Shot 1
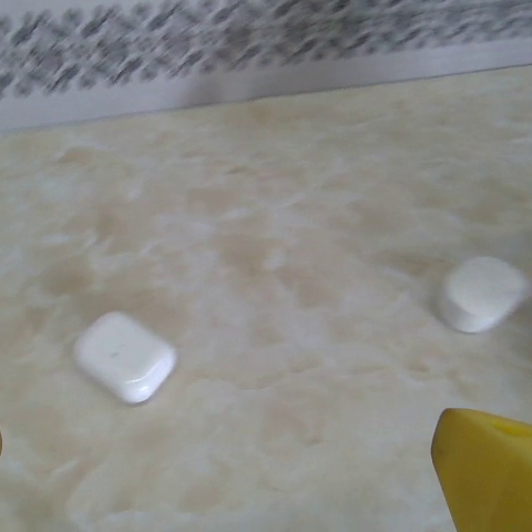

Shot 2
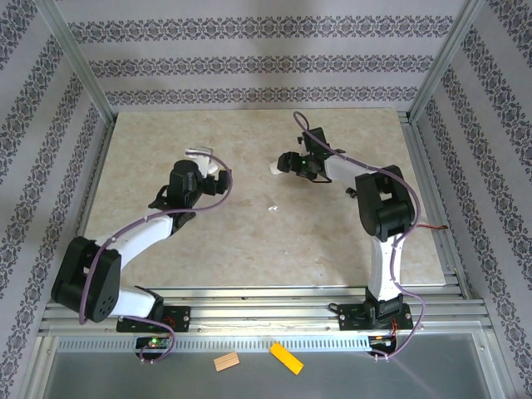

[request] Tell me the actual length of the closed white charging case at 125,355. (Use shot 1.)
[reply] around 0.059 metres
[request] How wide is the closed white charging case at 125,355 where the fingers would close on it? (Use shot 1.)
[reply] around 0.041 metres
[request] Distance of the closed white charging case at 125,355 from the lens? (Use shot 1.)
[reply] around 0.258 metres
